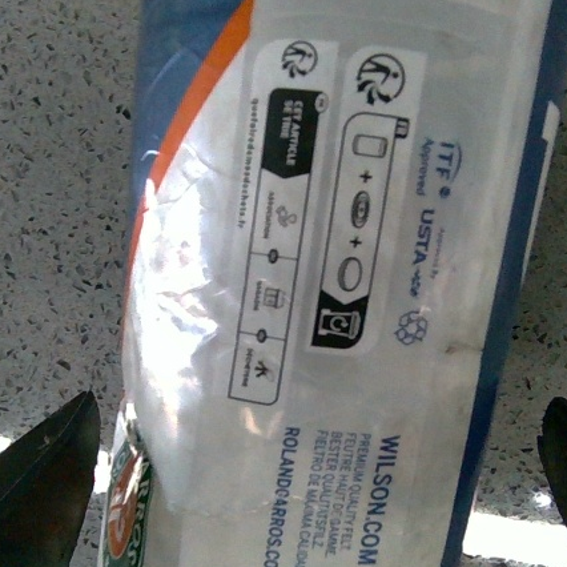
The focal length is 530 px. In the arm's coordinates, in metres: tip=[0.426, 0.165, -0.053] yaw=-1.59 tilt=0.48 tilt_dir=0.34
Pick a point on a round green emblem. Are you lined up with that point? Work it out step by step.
Round green emblem: pixel (120, 551)
Spot straight below the gripper: (308, 410)
Error right in the image ~ -0.028 m
Error up in the image ~ -0.020 m
Image right, in the arm's axes = (cos(yaw), sin(yaw)) = (cos(-1.59), sin(-1.59)) = (-0.019, -1.000)
Image up, in the arm's axes = (-sin(yaw), cos(yaw)) = (1.000, -0.019)
Move = error right * image right + error up * image up = -0.028 * (-0.019, -1.000) + (-0.020) * (1.000, -0.019) = (-0.019, 0.028) m
Goal = tip + move = (0.426, 0.165) + (-0.019, 0.028) = (0.407, 0.193) m
Distance to move = sqrt((-0.019)**2 + 0.028**2) = 0.034 m
Lined up (within 0.02 m)? 0.034 >= 0.02, so no
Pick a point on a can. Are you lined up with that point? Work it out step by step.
Can: pixel (348, 298)
Spot straight below the gripper: (308, 410)
Error right in the image ~ 0.008 m
Error up in the image ~ 0.024 m
Image right, in the arm's axes = (cos(yaw), sin(yaw)) = (cos(-1.59), sin(-1.59)) = (-0.019, -1.000)
Image up, in the arm's axes = (-sin(yaw), cos(yaw)) = (1.000, -0.019)
Move = error right * image right + error up * image up = 0.008 * (-0.019, -1.000) + 0.024 * (1.000, -0.019) = (0.024, -0.008) m
Goal = tip + move = (0.426, 0.165) + (0.024, -0.008) = (0.450, 0.157) m
Distance to move = sqrt(0.024**2 + (-0.008)**2) = 0.025 m
Lined up (within 0.02 m)? 0.025 >= 0.02, so no
